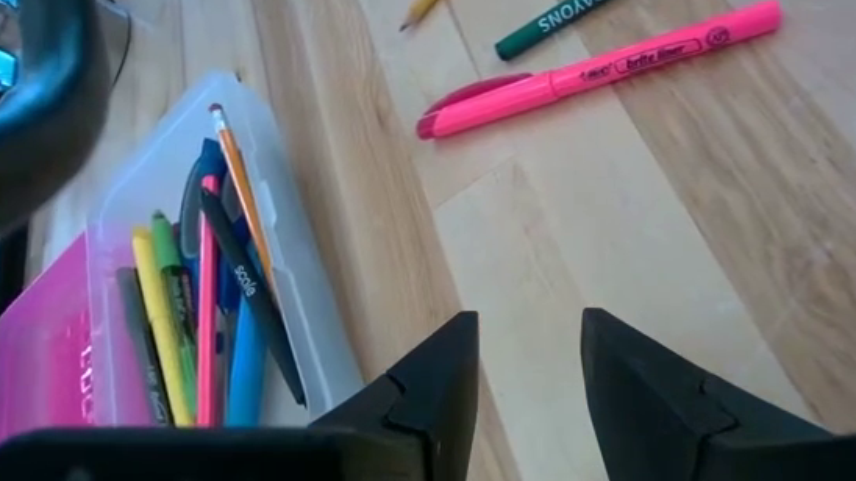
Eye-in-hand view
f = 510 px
<question>Find how much the pink highlighter @ 599,69 is above or below the end effector axis, per the wrist camera. I need it in centimetres. Return JSON. Positive means down.</question>
<answer>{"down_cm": -5.4}</answer>
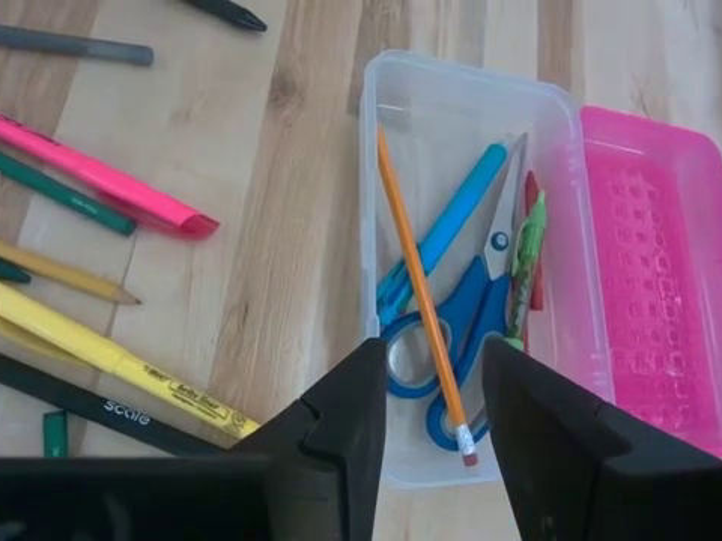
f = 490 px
<question>Find how much the supply box @ 464,179 is above or below the end effector axis, per the wrist camera. I need it in centimetres. Return JSON. Positive means down.</question>
<answer>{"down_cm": -0.5}</answer>
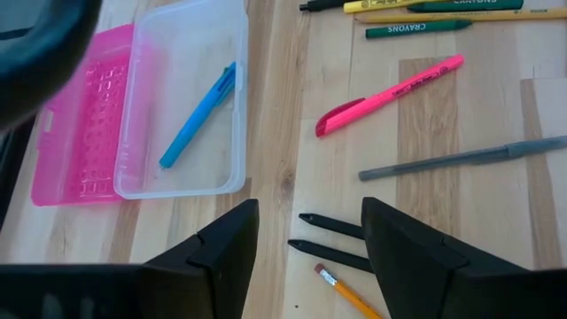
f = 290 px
<question>Find how much the pink highlighter @ 390,92 is above or below the end effector axis, per the wrist camera. I need it in centimetres. Return JSON. Use signs: + is down.</question>
<answer>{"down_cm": -2.8}</answer>
